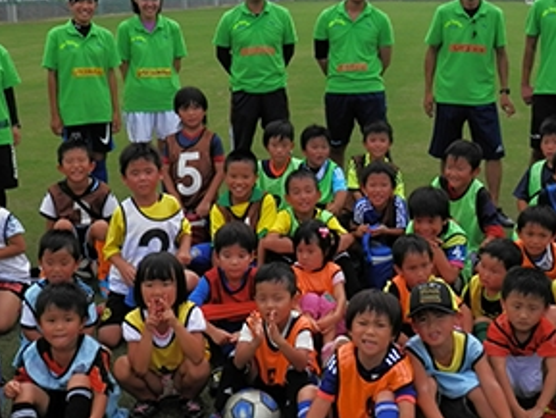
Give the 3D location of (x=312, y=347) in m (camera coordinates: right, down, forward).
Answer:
(0.15, 0.59, 3.51)

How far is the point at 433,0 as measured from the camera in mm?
50905

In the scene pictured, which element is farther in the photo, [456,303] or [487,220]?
[487,220]

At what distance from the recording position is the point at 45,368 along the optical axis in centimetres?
344

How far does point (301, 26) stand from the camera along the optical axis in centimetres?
2619

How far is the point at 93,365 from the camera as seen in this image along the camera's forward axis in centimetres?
344

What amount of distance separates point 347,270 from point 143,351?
57.4 inches

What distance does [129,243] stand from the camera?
14.9 feet

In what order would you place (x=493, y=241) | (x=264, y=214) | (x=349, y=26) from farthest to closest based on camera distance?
(x=349, y=26), (x=264, y=214), (x=493, y=241)

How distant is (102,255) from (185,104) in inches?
51.4

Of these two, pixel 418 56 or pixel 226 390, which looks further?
pixel 418 56

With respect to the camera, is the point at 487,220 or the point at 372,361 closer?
the point at 372,361

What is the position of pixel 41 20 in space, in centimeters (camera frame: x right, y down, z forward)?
(-886, -708, 3097)

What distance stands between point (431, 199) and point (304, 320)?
1.20m

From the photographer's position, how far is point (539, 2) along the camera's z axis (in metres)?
5.96

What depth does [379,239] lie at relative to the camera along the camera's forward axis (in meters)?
4.66

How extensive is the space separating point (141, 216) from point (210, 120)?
20.6 feet

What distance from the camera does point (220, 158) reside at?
222 inches

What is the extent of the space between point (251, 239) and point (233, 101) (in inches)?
104

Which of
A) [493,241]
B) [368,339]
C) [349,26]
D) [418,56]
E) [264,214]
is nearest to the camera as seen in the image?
[368,339]

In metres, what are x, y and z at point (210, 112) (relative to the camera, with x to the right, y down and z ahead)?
(-0.91, -1.32, 11.26)

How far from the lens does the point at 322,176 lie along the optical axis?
16.8 feet

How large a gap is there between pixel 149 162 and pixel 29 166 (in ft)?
13.4
